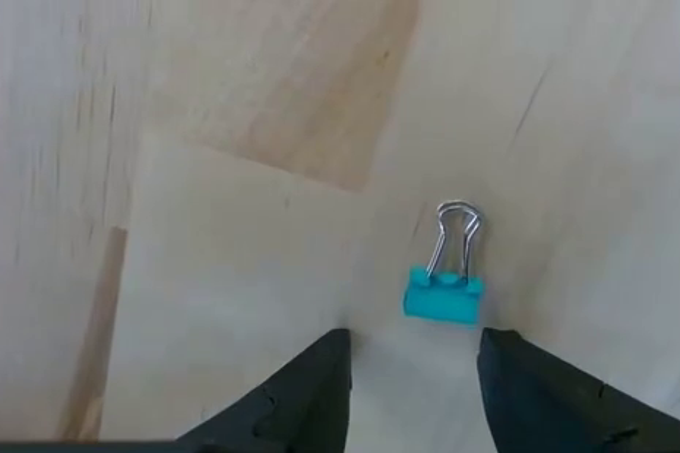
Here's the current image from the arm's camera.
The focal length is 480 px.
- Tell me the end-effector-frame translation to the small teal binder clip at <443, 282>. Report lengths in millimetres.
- 4 mm to the right, 18 mm up, 4 mm back
